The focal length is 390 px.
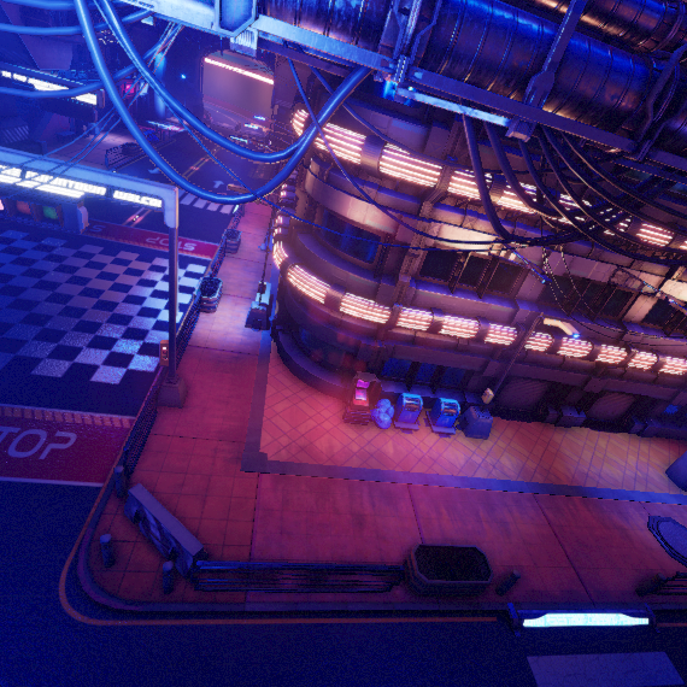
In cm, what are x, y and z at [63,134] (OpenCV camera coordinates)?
(-2529, -1886, 3557)

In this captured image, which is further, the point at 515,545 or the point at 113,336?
the point at 113,336

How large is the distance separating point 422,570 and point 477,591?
5.58 feet

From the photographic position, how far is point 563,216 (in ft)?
28.6

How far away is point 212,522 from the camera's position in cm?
1044

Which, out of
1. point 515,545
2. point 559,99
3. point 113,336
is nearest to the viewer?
point 559,99

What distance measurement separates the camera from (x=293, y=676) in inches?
326

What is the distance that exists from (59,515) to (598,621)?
590 inches

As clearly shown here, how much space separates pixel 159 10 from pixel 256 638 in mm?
11655

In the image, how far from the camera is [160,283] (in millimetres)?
20303

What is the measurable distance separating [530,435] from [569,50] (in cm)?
1449

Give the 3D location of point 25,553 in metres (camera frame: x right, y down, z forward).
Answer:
(-7.37, 4.89, 9.00)

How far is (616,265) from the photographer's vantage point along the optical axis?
44.9 ft

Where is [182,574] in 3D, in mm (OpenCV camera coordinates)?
(-3831, 5510, 9169)

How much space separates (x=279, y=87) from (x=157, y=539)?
40642 millimetres

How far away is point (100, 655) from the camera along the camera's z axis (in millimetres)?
7849

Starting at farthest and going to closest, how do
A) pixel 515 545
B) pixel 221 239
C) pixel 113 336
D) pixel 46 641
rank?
1. pixel 221 239
2. pixel 113 336
3. pixel 515 545
4. pixel 46 641

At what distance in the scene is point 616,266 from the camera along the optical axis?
13.7m

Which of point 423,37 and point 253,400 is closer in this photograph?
point 423,37

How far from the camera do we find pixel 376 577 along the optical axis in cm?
1024

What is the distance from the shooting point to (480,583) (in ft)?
32.6

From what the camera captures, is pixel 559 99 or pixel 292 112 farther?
pixel 292 112

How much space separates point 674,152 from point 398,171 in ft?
20.3
